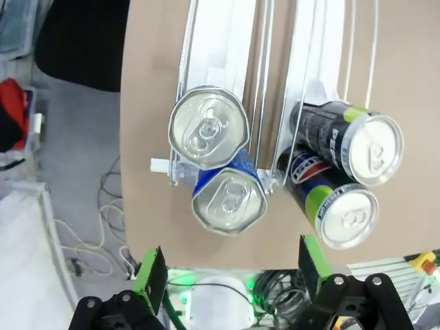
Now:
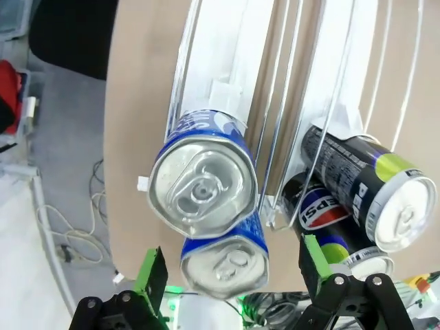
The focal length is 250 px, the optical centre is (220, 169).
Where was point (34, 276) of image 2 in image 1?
[45, 290]
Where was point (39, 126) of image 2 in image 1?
[46, 142]
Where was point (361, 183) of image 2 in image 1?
[334, 129]
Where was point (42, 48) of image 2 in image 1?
[49, 64]
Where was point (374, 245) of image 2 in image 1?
[354, 181]
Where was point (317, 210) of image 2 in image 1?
[305, 167]
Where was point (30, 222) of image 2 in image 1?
[40, 237]
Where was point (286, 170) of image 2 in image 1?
[278, 143]
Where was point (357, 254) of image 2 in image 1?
[339, 189]
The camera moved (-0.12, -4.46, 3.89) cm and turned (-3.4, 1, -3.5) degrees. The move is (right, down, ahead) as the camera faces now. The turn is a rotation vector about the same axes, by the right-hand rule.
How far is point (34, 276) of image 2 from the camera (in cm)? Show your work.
Match in image 1: (45, 290)
Lens distortion: too large to triangulate
Depth by eye ≈ 117.1 cm
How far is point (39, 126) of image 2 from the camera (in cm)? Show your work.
Match in image 1: (46, 142)
Lens distortion: too large to triangulate
Depth by eye ≈ 109.7 cm
